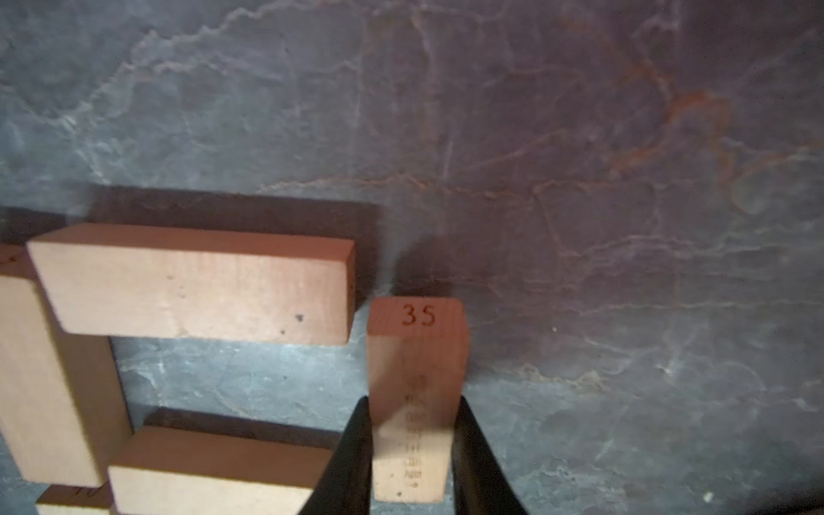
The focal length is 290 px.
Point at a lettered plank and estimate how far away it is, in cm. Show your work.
Location: (416, 328)
Edge pixels: (369, 399), (459, 399)
Apparent size = 459 − 369 = 90 px
Real size ≈ 2.5 cm
Depth = focal length × real size / apparent size = 290 × 2.5 / 90 = 8.1 cm
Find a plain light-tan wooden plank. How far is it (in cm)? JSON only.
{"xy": [178, 473], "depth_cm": 9.8}
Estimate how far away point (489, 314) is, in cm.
9.4
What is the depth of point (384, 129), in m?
0.074
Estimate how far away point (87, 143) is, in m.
0.074
